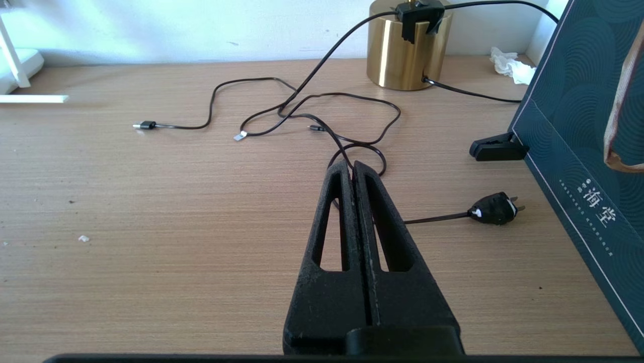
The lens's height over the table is 27.9 centimeters.
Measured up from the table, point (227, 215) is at 0.0 centimeters.
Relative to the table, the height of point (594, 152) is 7.6 centimeters.
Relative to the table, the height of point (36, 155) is 0.0 centimeters.
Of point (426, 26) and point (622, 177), point (426, 26) is higher.
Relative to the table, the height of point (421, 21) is 10.7 centimeters.
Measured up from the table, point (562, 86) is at 9.6 centimeters.
